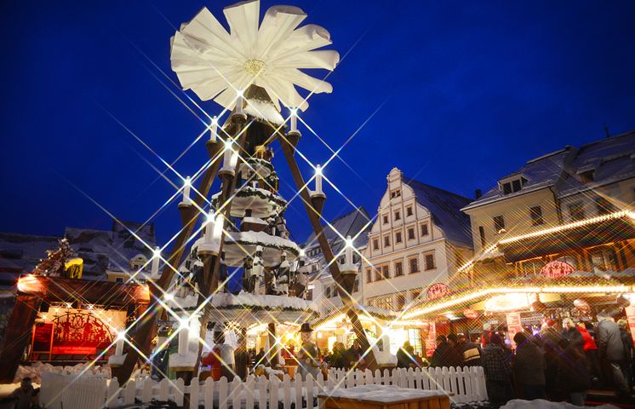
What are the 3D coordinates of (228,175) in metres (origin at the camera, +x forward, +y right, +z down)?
(7.92, -1.90, -0.61)

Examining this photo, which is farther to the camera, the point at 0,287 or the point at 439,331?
the point at 0,287

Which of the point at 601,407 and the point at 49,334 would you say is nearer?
the point at 601,407

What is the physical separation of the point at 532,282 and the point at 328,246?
409 inches

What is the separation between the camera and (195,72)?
9.31m

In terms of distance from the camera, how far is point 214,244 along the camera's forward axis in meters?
6.43

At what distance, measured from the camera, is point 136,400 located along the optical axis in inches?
217

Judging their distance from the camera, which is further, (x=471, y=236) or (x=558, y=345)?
(x=471, y=236)

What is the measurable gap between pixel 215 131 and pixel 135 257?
31.1 meters

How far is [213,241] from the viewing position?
653 centimetres

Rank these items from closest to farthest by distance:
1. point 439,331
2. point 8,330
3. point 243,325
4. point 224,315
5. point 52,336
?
point 224,315
point 243,325
point 8,330
point 52,336
point 439,331

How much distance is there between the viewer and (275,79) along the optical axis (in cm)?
959

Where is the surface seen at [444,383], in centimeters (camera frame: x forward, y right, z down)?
(875, 300, 421)

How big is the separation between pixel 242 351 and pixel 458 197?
36033mm

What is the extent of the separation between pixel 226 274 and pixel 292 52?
5292mm

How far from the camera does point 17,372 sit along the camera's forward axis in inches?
590

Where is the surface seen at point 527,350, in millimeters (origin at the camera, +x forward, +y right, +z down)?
(7180, 4063, 2827)

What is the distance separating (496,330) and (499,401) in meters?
1.61

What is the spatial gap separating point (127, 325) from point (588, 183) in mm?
28805

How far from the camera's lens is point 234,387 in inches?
233

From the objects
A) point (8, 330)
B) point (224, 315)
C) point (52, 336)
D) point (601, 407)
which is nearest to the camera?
point (601, 407)

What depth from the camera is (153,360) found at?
10.4 meters

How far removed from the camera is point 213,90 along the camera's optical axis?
1002 cm
